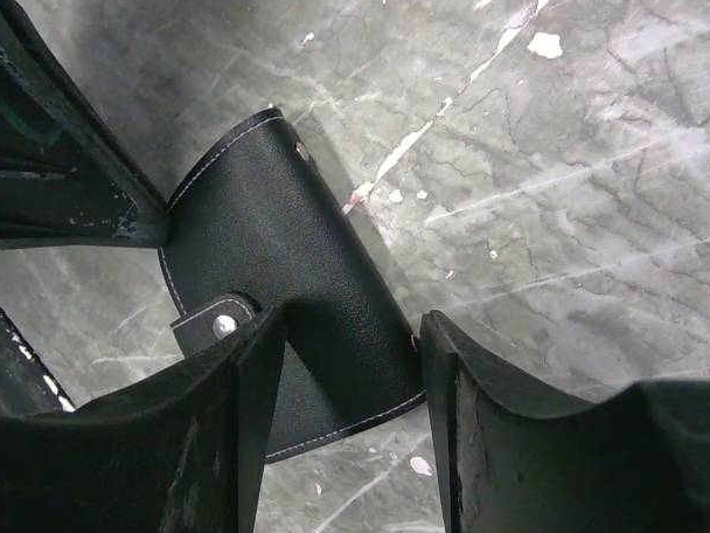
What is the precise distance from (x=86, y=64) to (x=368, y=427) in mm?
179

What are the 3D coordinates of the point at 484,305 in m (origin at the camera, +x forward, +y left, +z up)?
(0.144, -0.041, -0.012)

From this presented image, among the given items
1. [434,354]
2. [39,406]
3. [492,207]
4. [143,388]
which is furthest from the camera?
[39,406]

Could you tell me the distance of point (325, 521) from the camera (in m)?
0.187

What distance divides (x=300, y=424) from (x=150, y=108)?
0.434 ft

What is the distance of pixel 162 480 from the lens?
6.3cm

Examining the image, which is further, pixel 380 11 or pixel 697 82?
pixel 380 11

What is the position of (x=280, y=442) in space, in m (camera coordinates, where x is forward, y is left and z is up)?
(0.162, 0.026, -0.062)

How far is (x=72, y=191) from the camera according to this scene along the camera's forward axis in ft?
0.454

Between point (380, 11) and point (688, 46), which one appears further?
point (380, 11)

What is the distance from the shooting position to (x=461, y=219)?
142 mm

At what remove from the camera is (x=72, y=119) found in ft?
0.419

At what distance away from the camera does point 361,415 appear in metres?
0.150

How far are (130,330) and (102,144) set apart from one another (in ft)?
0.324

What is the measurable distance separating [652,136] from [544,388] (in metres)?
0.082

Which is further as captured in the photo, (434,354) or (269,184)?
(269,184)

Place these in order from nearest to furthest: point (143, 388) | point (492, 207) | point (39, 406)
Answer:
point (143, 388) → point (492, 207) → point (39, 406)

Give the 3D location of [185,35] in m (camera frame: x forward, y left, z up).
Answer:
(0.166, 0.061, 0.084)

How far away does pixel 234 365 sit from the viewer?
0.322ft

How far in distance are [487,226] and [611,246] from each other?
1.37 inches

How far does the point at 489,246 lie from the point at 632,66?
0.061 meters

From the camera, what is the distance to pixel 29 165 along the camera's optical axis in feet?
0.425

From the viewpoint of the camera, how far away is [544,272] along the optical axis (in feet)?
0.444
